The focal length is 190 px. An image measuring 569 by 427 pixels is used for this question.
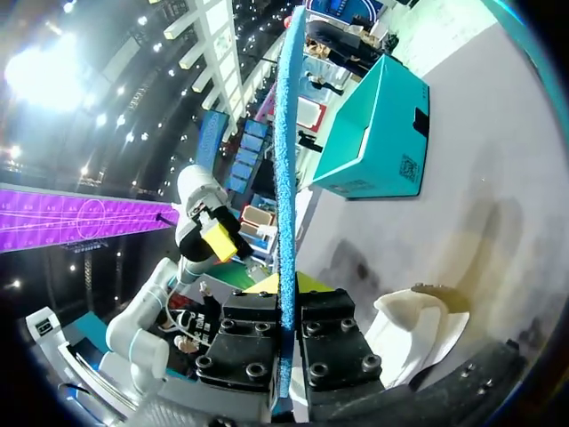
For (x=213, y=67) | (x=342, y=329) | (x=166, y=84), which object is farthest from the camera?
(x=213, y=67)

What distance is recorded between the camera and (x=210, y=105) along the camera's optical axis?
6581 millimetres

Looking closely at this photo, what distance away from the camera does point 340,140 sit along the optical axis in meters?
0.650

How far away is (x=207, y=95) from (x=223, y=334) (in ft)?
28.286

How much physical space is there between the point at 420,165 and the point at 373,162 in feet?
0.372

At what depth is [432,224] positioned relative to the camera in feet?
0.780

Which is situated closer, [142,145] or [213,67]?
[142,145]

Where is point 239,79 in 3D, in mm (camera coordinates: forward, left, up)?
(7085, 2253, 5736)

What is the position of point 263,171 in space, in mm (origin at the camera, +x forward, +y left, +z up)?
(7171, 969, 1293)

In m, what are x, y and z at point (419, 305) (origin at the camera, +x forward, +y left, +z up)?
(0.128, -0.123, -0.095)

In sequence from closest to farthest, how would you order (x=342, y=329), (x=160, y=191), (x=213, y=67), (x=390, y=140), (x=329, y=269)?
(x=342, y=329), (x=390, y=140), (x=329, y=269), (x=213, y=67), (x=160, y=191)

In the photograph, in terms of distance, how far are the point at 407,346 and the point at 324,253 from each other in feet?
1.772

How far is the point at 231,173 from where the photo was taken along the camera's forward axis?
7.718 meters

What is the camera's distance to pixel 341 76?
213.85 inches

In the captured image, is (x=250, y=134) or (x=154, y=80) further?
(x=250, y=134)

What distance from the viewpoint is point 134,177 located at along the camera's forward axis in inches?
197.24

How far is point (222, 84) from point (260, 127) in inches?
104.18

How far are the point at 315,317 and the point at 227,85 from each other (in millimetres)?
9048

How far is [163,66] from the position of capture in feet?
12.389

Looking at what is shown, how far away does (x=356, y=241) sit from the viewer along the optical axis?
1.553 feet

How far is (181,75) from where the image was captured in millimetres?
4734

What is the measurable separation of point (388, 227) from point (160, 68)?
22.968ft

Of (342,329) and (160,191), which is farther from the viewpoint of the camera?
(160,191)
